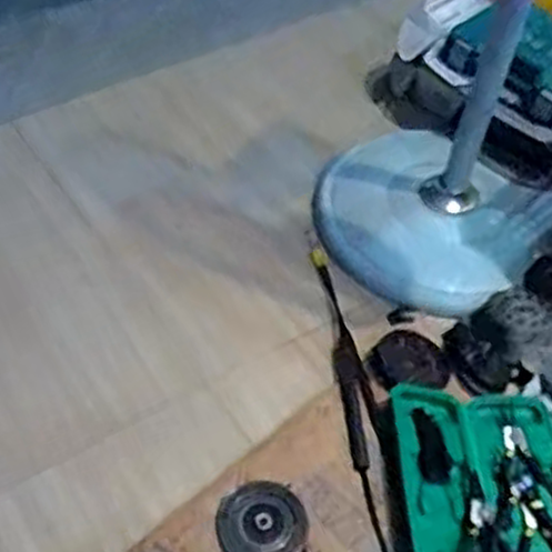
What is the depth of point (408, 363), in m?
1.095
